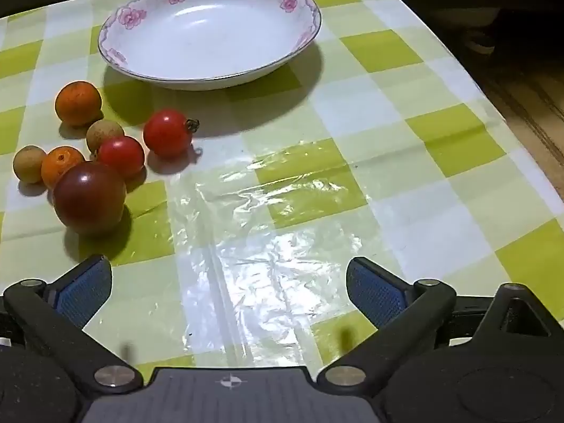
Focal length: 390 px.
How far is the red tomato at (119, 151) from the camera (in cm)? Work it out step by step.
True span ≈ 2.8 cm
Edges: (104, 141), (142, 167)
Apparent span = sqrt((142 - 104)^2 + (167 - 141)^2) = 46 px
Depth = focal length * true span / apparent span = 390 * 2.8 / 46 = 23.7 cm
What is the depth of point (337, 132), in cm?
25.1
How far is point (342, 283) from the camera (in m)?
0.183
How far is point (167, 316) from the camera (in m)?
0.179
